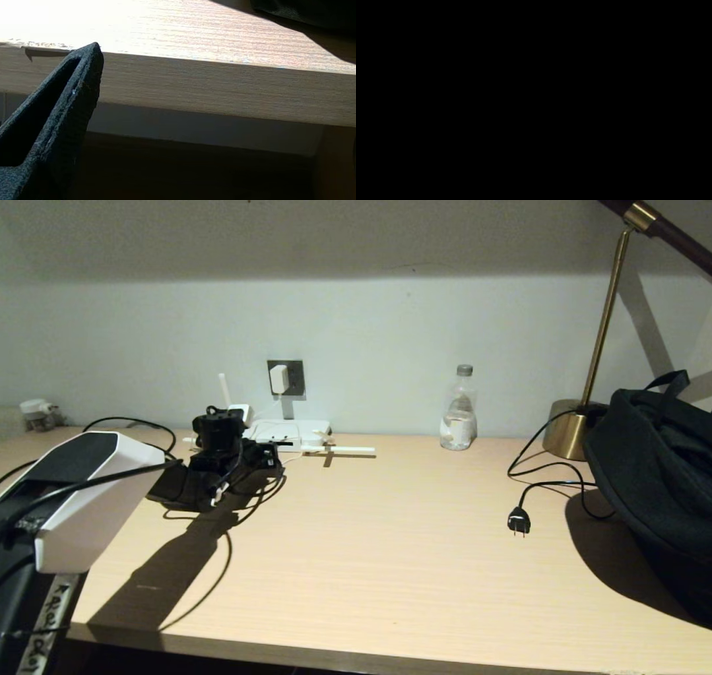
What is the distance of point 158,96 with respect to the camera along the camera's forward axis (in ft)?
0.723

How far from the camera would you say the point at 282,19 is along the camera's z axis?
23.4cm

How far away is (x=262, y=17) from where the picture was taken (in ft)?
0.782

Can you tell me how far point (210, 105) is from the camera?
0.217 metres

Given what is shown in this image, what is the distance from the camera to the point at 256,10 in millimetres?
245

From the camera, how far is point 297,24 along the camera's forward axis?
22.8 cm
